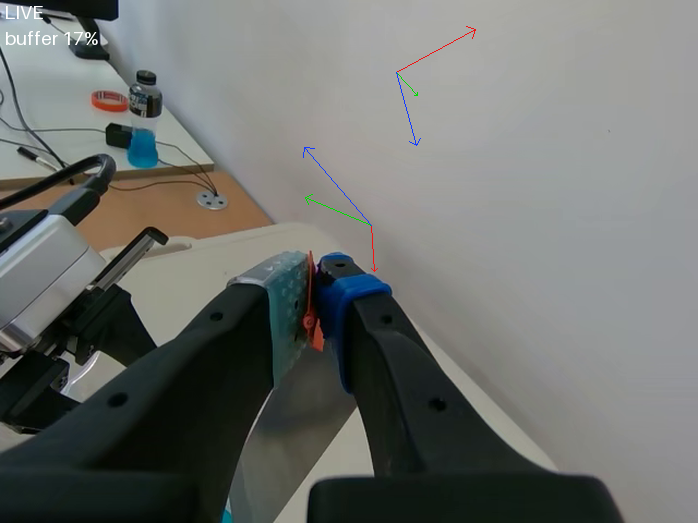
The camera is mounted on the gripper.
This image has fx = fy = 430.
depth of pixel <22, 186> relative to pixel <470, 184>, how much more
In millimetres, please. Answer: Around 216 mm
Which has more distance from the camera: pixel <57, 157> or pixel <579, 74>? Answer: Pixel <57, 157>
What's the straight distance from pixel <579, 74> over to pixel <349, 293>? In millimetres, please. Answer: Around 543 mm
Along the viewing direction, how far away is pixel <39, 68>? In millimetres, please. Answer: Around 1208 mm
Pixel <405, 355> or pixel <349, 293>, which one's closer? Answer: Pixel <405, 355>
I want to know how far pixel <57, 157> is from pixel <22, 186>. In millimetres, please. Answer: Around 95 mm
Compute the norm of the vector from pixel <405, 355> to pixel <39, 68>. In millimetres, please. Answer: Around 1561 mm
